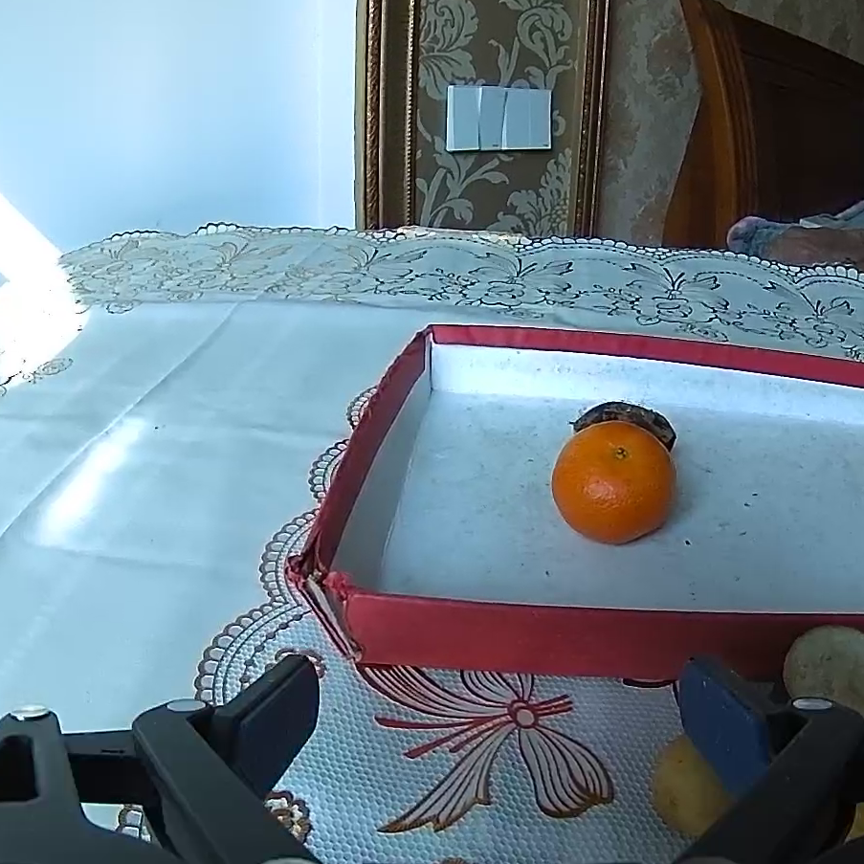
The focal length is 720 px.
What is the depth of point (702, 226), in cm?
116.5
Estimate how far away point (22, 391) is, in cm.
33.9
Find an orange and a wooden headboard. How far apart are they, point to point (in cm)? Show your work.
Orange: at (611, 481), depth ≈ 23.7 cm
Wooden headboard: at (814, 117), depth ≈ 121.8 cm
Difference in the image plane ≈ 98.3 cm
Depth difference = 121.8 - 23.7 = 98.1 cm
Straight-line distance = √(difference in the image plane² + depth difference²) = √(98.3² + 98.1²) = 138.9 cm
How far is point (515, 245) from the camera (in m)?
0.593
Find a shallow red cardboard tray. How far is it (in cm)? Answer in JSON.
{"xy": [699, 631], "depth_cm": 17.9}
